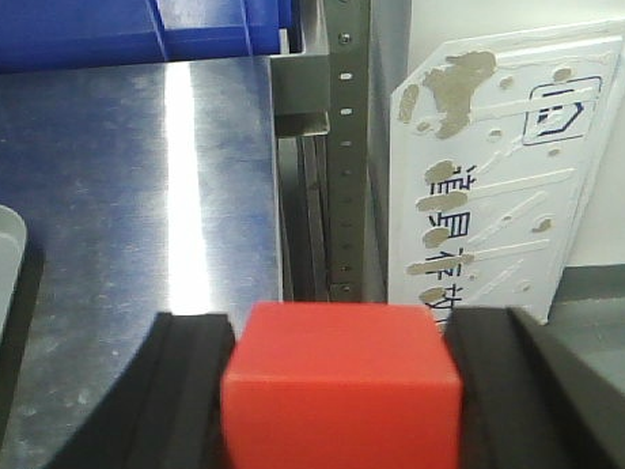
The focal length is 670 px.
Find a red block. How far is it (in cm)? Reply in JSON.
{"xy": [341, 415], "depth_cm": 9.0}
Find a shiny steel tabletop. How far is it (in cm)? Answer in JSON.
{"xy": [177, 155], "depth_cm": 43.7}
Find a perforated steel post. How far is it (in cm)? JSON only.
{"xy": [345, 74], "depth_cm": 70.5}
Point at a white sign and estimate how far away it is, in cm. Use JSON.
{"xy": [515, 170], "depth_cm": 92.0}
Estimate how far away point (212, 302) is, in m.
0.36
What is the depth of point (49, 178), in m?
0.42
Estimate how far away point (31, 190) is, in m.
0.42
